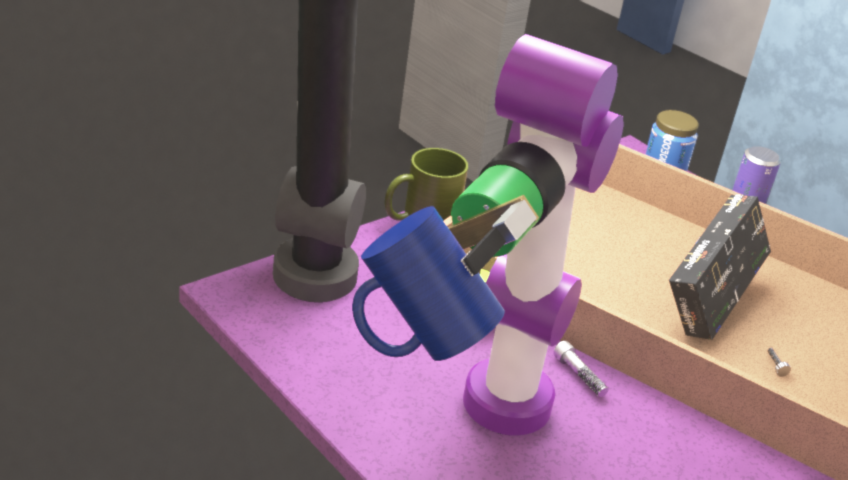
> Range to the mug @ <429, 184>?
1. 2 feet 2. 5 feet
2
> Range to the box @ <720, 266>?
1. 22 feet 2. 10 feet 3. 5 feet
3
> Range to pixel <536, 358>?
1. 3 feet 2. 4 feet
2
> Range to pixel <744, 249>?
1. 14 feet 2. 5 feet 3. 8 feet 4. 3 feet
2
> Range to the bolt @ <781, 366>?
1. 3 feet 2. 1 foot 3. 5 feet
3
